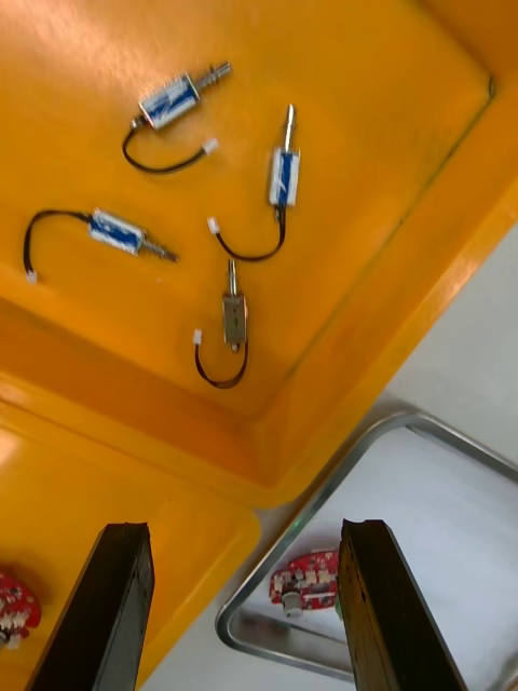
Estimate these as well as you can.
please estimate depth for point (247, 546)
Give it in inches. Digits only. 10.5
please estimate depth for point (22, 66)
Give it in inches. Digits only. 8.5
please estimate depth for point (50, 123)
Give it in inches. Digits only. 8.9
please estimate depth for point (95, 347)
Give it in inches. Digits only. 10.7
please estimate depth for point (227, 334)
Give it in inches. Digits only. 10.5
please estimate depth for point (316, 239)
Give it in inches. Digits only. 10.6
